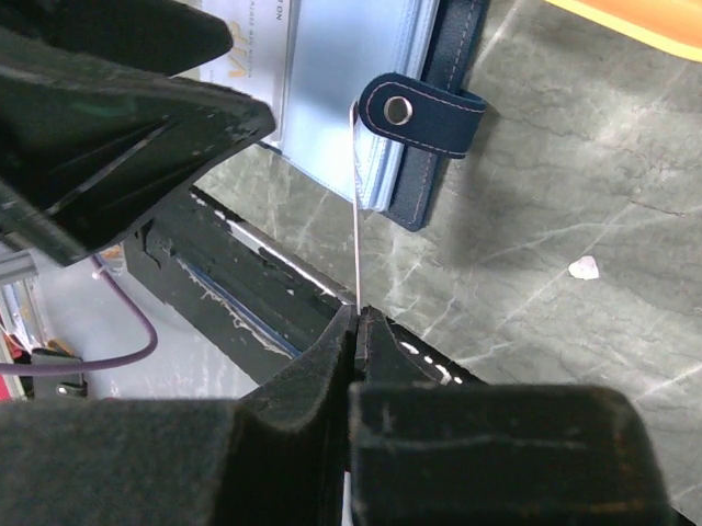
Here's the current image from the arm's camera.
Between point <624, 100> and point <279, 332>, the lens is nearest to point <624, 100>.
Point <74, 260> has a depth from the camera of 16.2 centimeters.
Measured from the camera, point <670, 356> is 15.3 centimeters away.
Seen from the camera, point <609, 190> lies at a depth of 14.9 centimeters.
Point <247, 212> lies at roughly 29.6 centimeters from the camera.
In camera coordinates, point <303, 402> has a depth of 7.8 centimeters.
